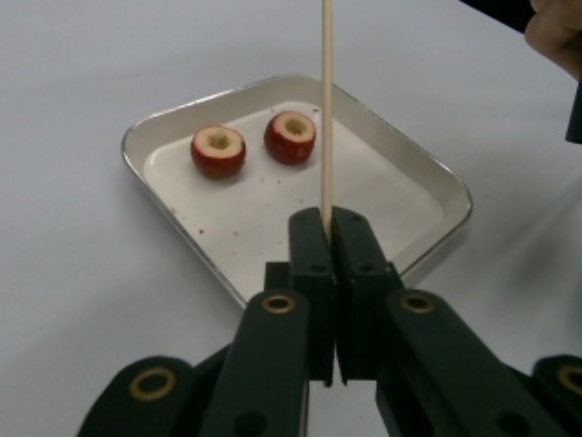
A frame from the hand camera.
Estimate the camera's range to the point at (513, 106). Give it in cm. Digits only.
33.7
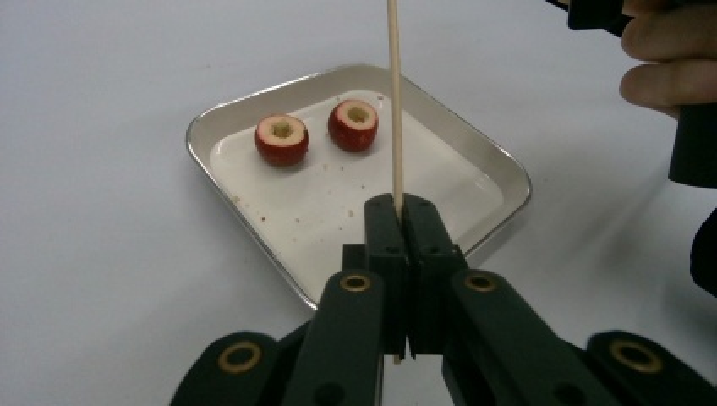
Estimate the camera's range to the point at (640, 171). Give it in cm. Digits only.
25.8
